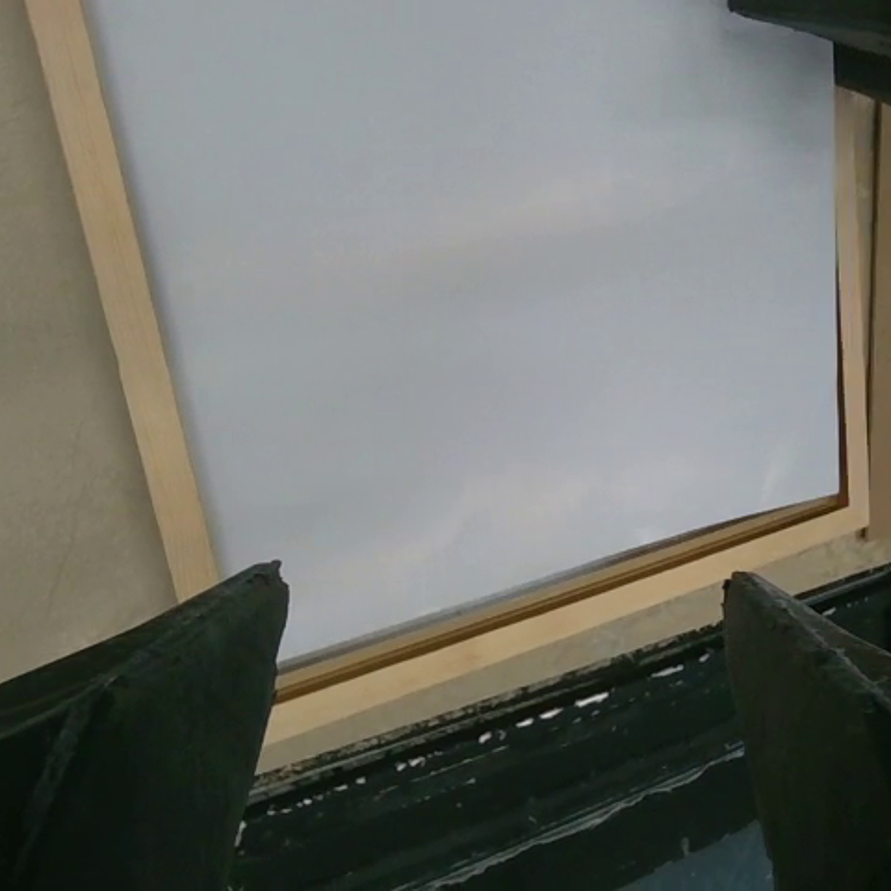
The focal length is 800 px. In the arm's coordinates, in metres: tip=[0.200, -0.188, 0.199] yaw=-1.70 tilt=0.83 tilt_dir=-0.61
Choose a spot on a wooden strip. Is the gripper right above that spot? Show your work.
Wooden strip: pixel (179, 533)
Where the gripper would land: (310, 460)
Offset right in the image ≈ -0.047 m
Offset up in the image ≈ -0.023 m
Image right, in the arm's axes = (cos(yaw), sin(yaw)) = (cos(-1.70), sin(-1.70)) = (-0.129, -0.992)
Image up, in the arm's axes = (-sin(yaw), cos(yaw)) = (0.992, -0.129)
Move = offset right * image right + offset up * image up = -0.047 * (-0.129, -0.992) + (-0.023) * (0.992, -0.129) = (-0.017, 0.050) m
Target = tip + move = (0.200, -0.188) + (-0.017, 0.050) = (0.183, -0.138) m
Distance to move = sqrt((-0.017)^2 + 0.050^2) = 0.053 m
Lined up (within 0.02 m)? 0.053 >= 0.02, so no
